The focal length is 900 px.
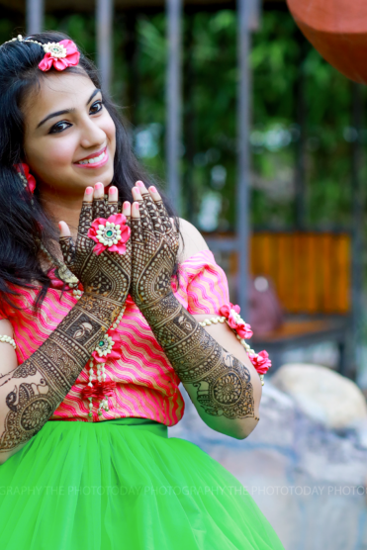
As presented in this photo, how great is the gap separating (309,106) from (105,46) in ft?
9.57

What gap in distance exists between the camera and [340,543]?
305 cm

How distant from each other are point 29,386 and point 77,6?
5.12m

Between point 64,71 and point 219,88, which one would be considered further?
point 219,88

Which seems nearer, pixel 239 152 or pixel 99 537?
pixel 99 537

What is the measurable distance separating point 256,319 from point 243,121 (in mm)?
1128

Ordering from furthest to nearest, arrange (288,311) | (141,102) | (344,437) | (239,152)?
(141,102) → (288,311) → (239,152) → (344,437)

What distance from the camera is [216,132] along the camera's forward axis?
23.6ft

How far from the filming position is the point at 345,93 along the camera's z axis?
22.9ft

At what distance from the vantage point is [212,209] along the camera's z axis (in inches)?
285

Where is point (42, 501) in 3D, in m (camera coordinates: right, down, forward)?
(-0.23, 0.37, 1.47)

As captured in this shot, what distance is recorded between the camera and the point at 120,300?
4.86 feet

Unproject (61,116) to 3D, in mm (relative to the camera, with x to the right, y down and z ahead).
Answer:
(-214, -279, 1574)

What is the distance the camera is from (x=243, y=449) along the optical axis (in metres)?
3.04

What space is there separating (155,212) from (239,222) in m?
3.28

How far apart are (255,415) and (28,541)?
0.44m

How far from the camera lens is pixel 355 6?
73.8 inches

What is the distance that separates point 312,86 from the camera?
706 cm

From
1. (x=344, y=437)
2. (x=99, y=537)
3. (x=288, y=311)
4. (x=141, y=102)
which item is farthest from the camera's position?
(x=141, y=102)

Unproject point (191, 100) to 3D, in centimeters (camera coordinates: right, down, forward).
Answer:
(5, -122, 632)

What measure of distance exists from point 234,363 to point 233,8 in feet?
16.3

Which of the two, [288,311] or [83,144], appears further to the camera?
[288,311]

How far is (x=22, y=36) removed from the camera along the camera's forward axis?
1.65 m
